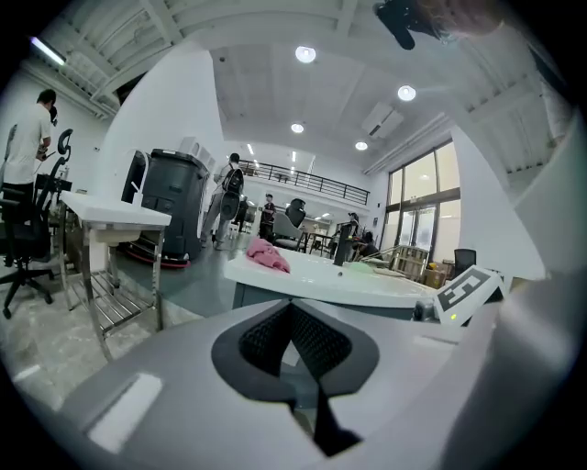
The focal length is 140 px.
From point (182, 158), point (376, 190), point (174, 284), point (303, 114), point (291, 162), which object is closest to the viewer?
point (174, 284)

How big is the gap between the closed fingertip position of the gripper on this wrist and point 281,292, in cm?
14.5

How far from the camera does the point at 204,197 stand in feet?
4.52

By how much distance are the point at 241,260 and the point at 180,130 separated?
9.372 feet

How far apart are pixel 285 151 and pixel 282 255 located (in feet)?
25.41

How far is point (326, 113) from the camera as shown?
4.52 meters

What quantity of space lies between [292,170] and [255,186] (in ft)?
6.66

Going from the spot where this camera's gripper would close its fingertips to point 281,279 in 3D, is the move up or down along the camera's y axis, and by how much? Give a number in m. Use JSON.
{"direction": "down", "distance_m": 0.032}

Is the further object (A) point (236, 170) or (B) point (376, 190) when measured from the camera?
(B) point (376, 190)

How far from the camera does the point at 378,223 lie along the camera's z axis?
5506mm

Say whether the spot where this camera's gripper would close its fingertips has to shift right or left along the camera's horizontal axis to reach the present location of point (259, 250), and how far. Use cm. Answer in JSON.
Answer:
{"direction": "left", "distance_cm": 7.7}

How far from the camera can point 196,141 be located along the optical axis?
2019 mm

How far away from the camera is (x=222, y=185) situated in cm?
201.7

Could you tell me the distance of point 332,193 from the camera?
6618 millimetres

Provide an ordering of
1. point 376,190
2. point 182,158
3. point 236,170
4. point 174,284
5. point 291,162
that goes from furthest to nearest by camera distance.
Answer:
point 291,162
point 376,190
point 236,170
point 182,158
point 174,284

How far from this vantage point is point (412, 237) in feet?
12.44

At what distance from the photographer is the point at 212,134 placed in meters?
2.59

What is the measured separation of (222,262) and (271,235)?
85.7 centimetres

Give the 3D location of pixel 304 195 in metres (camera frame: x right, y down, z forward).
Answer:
(0.770, -1.696, 6.334)

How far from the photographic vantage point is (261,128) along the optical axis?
5.80 m

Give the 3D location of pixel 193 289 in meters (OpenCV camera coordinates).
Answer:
(-0.677, 0.413, 0.840)

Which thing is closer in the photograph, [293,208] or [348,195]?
[293,208]

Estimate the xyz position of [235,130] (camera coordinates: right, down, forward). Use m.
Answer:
(-2.717, -5.189, 5.903)

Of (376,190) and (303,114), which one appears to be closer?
(303,114)

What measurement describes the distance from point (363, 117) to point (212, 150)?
18.234 ft

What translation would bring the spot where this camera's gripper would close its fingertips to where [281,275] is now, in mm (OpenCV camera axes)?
(-22, 29, 142)

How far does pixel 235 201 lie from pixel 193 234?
3.222ft
